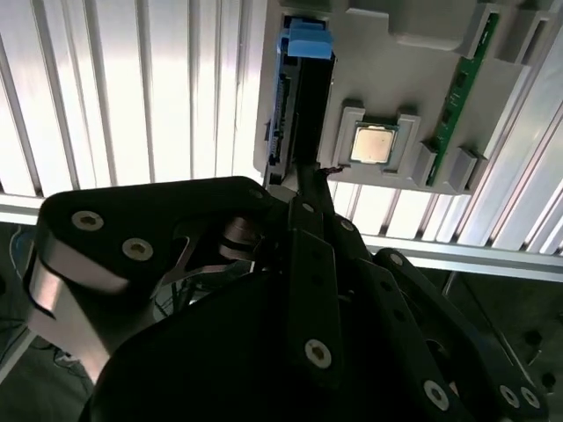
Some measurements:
Prompt: Work out how far the point at <44, 187> is from the camera's viewpoint. Measure in inches.
Response: 13.6

Prompt: From this vantage point, how far off is the point at <408, 243>? Measure in inches.
Response: 14.8

Prompt: From where this photo was taken, how far away is the point at <22, 205>? Measure in inches.
Response: 14.2

Prompt: If you stretched a string from the point at <114, 41> straight to the point at <151, 141>, how long would it be? Measure in inches.
Response: 3.4

